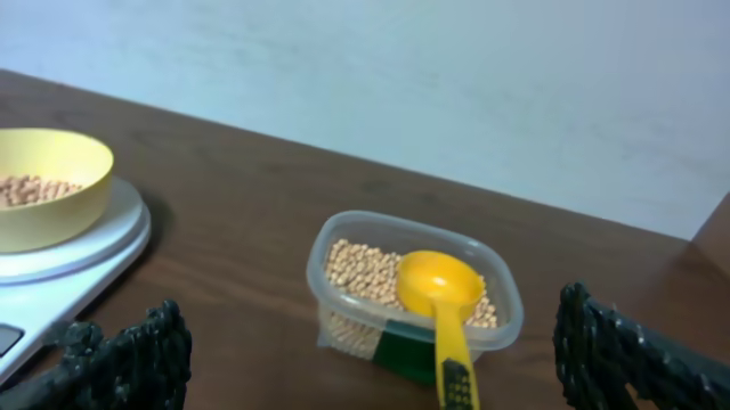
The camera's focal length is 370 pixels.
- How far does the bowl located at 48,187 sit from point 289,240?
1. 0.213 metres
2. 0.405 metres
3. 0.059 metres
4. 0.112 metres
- 1
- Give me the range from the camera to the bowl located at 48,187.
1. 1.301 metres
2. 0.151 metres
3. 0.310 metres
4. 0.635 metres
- 3
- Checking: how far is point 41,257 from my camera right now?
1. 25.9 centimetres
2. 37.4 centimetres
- 1
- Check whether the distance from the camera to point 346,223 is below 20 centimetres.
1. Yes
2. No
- 2
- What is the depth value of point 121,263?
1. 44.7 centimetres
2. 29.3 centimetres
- 2
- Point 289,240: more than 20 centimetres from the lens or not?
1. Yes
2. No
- 1
